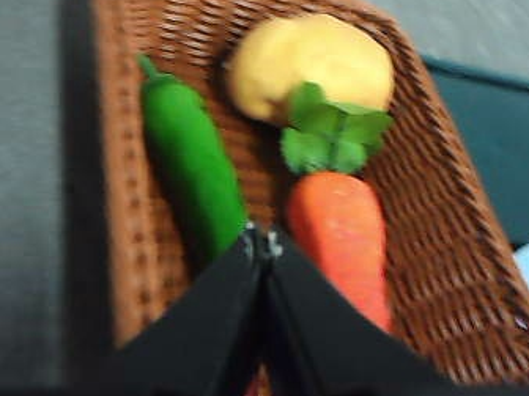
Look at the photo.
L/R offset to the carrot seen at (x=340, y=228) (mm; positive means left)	-34
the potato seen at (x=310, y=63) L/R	right
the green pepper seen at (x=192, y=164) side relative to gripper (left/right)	left
